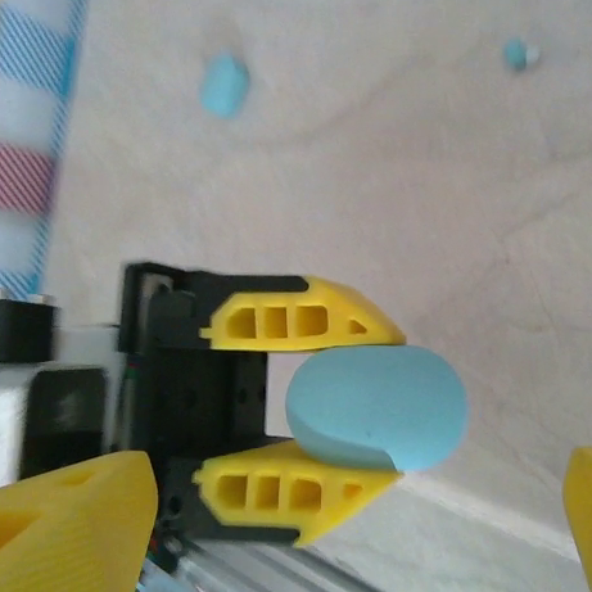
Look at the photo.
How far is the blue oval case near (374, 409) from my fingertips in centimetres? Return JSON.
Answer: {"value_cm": 6.5}
